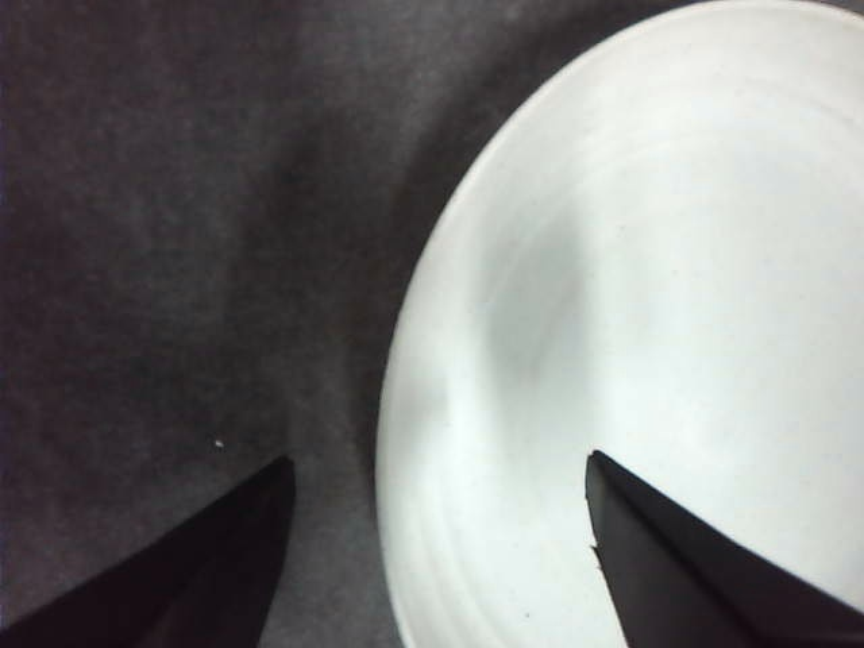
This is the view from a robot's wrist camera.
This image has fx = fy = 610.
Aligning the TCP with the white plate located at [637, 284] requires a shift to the right.
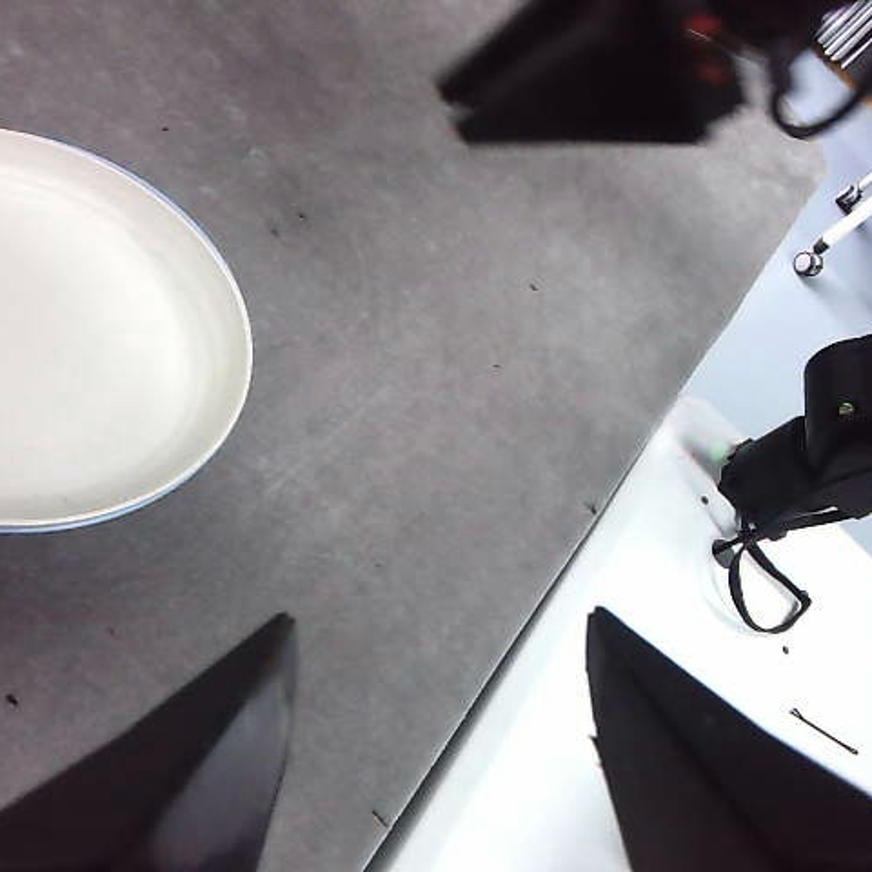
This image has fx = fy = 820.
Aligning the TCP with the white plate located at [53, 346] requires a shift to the left.
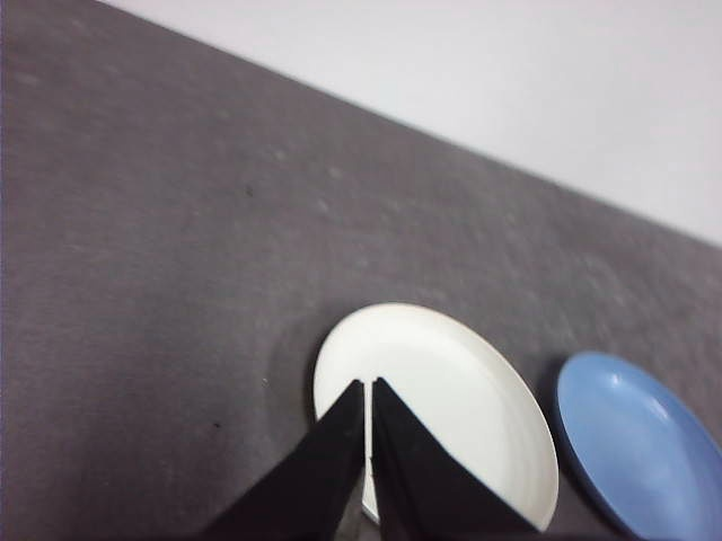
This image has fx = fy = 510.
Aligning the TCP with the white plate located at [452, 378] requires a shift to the right.
